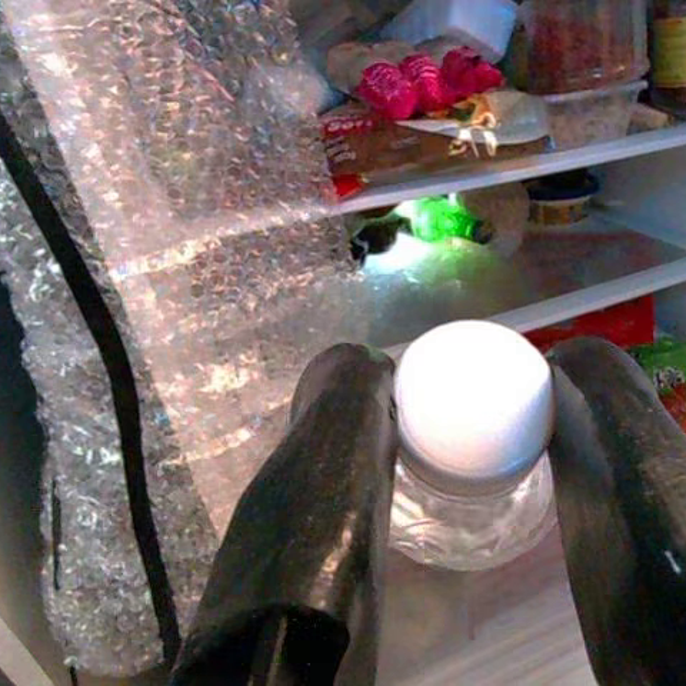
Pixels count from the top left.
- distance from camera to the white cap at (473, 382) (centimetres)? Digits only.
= 8.9
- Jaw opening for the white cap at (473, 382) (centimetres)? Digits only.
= 2.3
